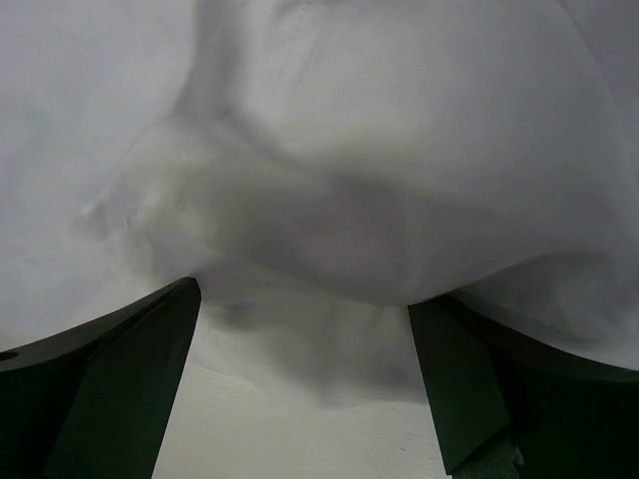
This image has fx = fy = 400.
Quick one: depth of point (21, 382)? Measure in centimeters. roughly 6.2 cm
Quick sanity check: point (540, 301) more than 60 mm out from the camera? yes
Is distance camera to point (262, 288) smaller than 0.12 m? no
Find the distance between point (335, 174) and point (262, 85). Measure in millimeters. roughly 40 mm
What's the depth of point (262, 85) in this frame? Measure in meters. roughly 0.137 m
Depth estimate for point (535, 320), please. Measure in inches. roughly 5.4 in
